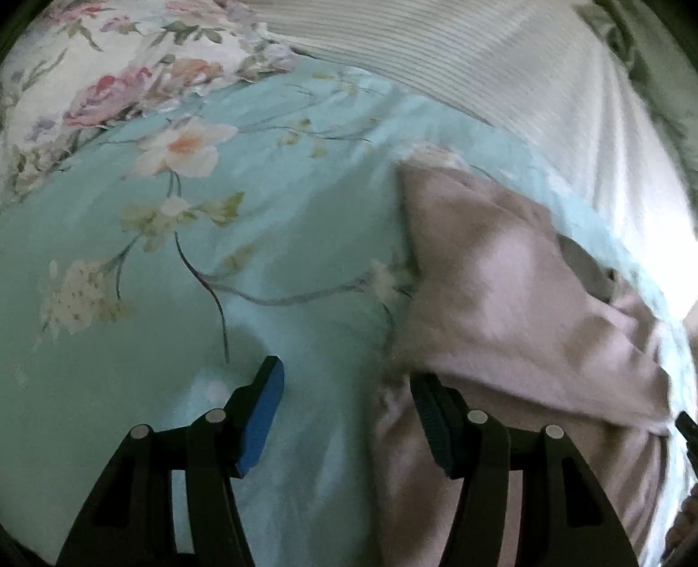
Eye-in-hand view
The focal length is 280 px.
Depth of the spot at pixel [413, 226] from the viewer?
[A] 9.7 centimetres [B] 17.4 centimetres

B

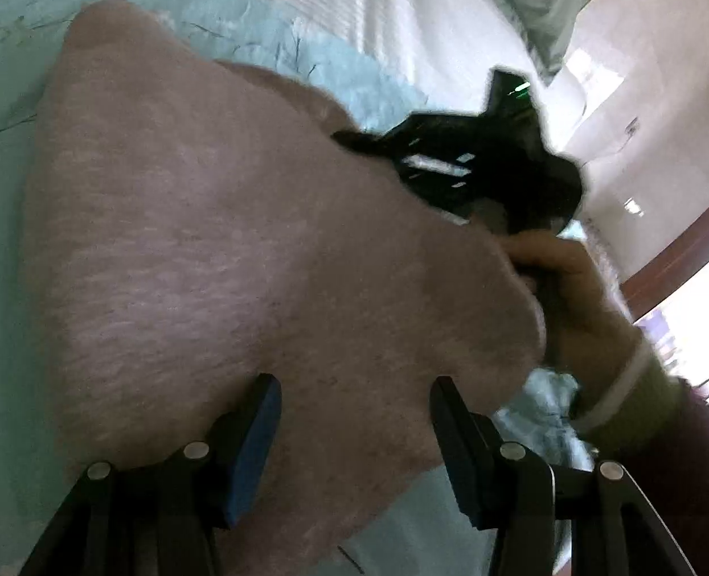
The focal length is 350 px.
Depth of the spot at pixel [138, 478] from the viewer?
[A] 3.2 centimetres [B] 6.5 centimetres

B

